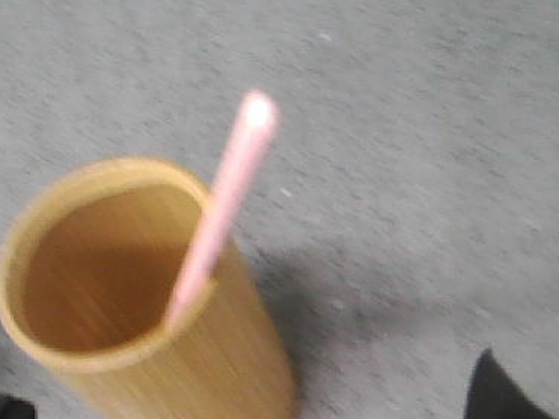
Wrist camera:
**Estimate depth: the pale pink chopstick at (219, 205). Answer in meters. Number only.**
0.196

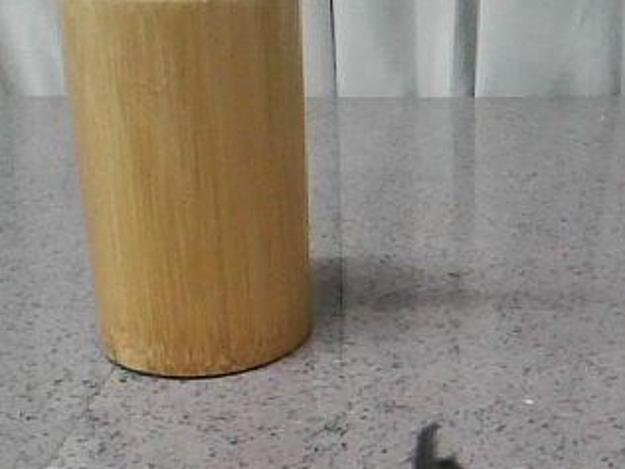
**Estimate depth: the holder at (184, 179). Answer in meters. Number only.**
0.323

